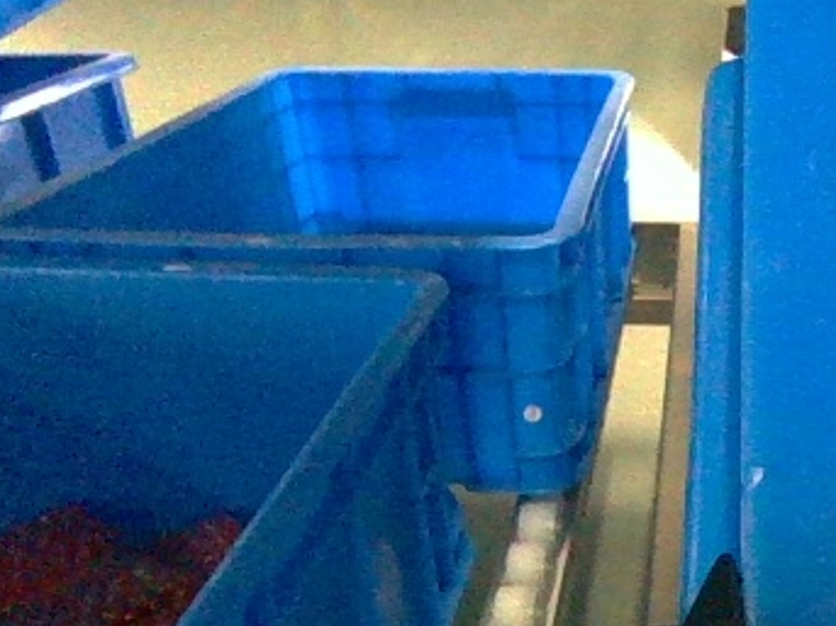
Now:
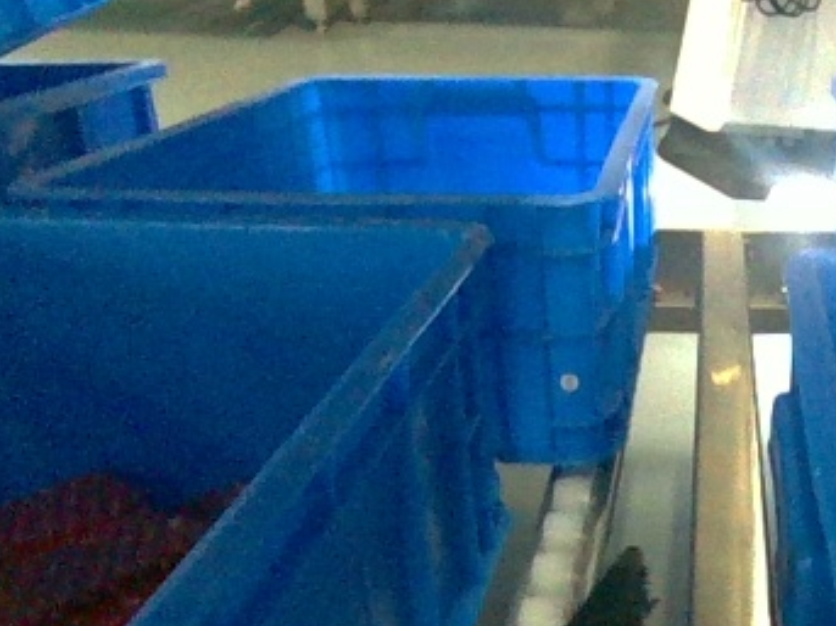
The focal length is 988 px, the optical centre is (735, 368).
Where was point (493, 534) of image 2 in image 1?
[454, 571]
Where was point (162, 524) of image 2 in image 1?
[126, 573]
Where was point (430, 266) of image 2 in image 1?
[387, 316]
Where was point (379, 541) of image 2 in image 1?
[328, 622]
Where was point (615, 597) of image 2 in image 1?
on the gripper
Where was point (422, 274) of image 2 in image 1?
[380, 322]
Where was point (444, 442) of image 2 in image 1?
[399, 503]
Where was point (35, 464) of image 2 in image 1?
[7, 497]
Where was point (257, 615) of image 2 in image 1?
out of view
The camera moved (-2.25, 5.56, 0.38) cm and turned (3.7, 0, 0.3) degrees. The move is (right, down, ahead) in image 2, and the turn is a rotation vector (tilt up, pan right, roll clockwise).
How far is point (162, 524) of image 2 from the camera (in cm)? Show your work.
Match in image 1: (126, 573)
Lens distortion: small
With the camera's turn undone = (126, 573) rotated by (-3.7, 0, -0.3) degrees = (118, 644)
Disparity in y = 644 − 524 = 120 px
Pixels from centre = 644 − 368 = 276 px
Depth = (focal length × move down − pixels from centre × move ahead) / disparity = (988 × 5.56 − 276 × 0.38) / 120 = (5493.28 − 104.88) / 120 = 5388.4 / 120 = 44.9 cm
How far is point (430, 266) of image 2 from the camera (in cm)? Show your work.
Match in image 1: (387, 316)
Lens distortion: small
With the camera's turn undone = (387, 316) rotated by (-3.7, 0, -0.3) degrees = (387, 382)
Disparity in y = 382 − 266 = 116 px
Pixels from centre = 382 − 368 = 14 px
Depth = (focal length × move down − pixels from centre × move ahead) / disparity = (988 × 5.56 − 14 × 0.38) / 116 = (5493.28 − 5.32) / 116 = 5487.96 / 116 = 47.3 cm
